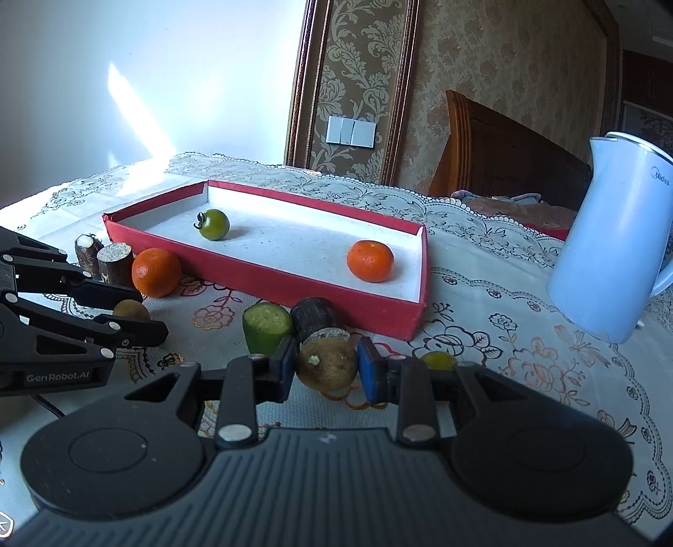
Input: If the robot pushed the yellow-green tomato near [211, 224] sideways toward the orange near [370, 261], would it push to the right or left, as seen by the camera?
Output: right
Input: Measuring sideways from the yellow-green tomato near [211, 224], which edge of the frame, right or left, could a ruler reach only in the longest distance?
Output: right
